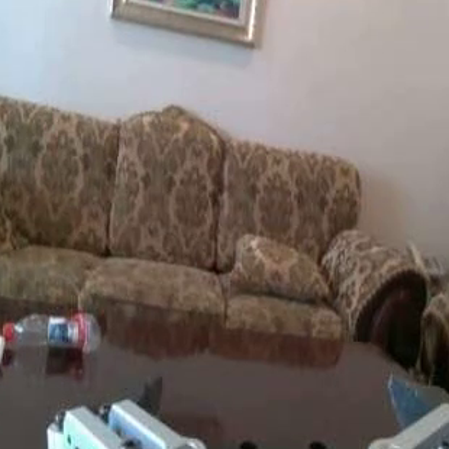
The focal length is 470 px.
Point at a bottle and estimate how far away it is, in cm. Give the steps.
Position in the image: (35, 330)
Endpoints: (3, 333), (100, 333)
Apparent size = 100 - 3 = 97 px
True size ≈ 23.2 cm
Distance from the camera = focal length · true size / apparent size = 470 · 23.2 / 97 = 112.4 cm
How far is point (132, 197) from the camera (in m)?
2.48
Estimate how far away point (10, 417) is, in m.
0.92
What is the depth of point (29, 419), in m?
0.92
